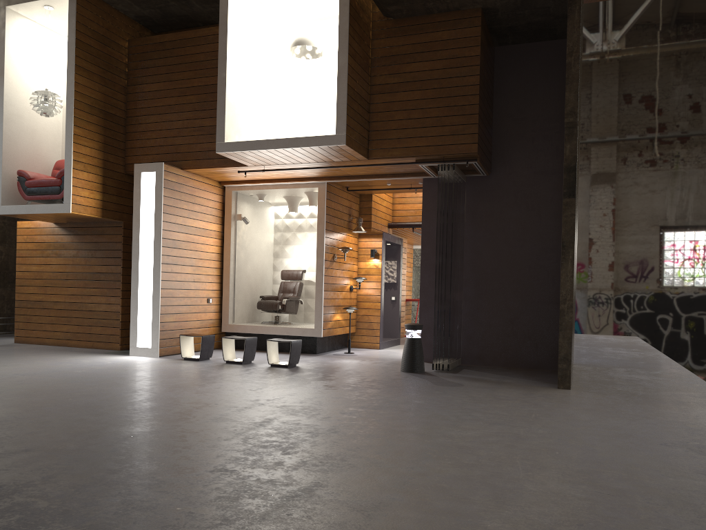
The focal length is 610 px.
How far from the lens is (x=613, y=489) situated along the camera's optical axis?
3562mm

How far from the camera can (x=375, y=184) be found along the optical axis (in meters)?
11.0

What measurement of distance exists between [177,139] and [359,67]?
3.45m

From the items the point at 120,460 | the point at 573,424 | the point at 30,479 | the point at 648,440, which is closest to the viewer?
the point at 30,479

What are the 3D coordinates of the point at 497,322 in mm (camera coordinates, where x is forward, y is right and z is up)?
(9685, 2291, -429)

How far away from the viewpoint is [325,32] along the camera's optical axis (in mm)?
10068

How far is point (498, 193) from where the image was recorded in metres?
9.69

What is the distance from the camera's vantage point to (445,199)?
29.2ft

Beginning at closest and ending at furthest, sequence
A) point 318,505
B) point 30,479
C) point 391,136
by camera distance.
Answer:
1. point 318,505
2. point 30,479
3. point 391,136

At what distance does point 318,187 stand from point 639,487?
7.96m

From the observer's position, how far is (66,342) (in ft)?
35.9

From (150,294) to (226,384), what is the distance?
328cm

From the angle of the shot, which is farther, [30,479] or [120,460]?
[120,460]

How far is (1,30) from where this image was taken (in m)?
9.95

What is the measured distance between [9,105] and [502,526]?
34.2 feet

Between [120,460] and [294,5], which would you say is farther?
[294,5]

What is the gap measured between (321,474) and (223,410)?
2.10 meters

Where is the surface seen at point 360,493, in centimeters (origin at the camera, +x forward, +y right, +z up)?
(338, 4, -109)

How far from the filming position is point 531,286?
950 cm

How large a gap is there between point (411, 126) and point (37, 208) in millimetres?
5982

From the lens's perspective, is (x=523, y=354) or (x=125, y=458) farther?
(x=523, y=354)

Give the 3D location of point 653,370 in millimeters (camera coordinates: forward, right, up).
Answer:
(9651, 4745, -1190)

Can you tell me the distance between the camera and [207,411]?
5511mm
